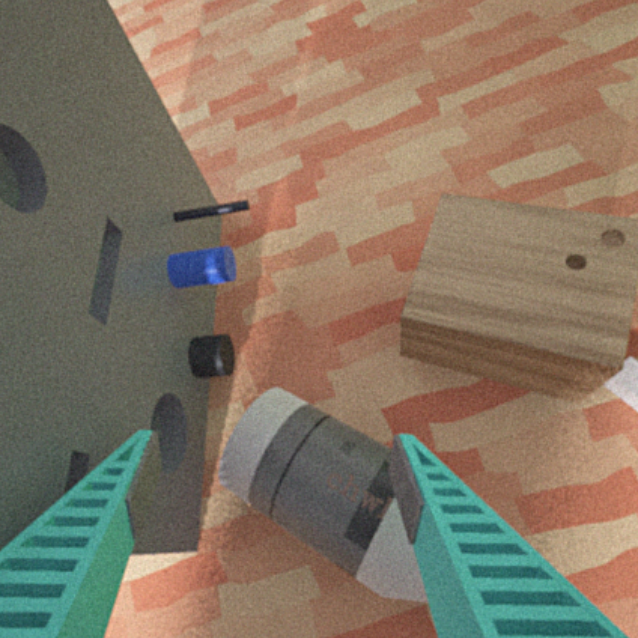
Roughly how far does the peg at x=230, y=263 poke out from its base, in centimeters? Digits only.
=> 2.7
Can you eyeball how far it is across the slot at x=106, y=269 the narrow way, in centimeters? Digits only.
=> 1.0
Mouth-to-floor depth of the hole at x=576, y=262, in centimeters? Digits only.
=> 0.5
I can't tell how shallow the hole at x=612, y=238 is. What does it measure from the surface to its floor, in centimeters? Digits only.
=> 0.3
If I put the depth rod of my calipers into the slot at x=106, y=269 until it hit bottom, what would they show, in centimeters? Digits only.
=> 0.7
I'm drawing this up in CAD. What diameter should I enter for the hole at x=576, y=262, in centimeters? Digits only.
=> 0.7
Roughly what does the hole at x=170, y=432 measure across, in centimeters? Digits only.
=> 3.3
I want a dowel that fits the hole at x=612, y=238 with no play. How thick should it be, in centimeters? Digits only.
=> 0.8
